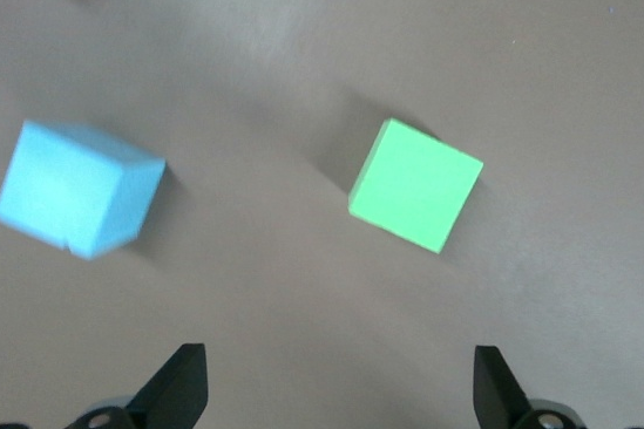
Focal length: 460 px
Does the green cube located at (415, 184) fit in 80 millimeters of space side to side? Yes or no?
Yes.
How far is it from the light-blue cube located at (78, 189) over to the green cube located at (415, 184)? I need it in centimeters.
19.8
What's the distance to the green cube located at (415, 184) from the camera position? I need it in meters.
0.265
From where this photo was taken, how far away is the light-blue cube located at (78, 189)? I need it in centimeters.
26.5
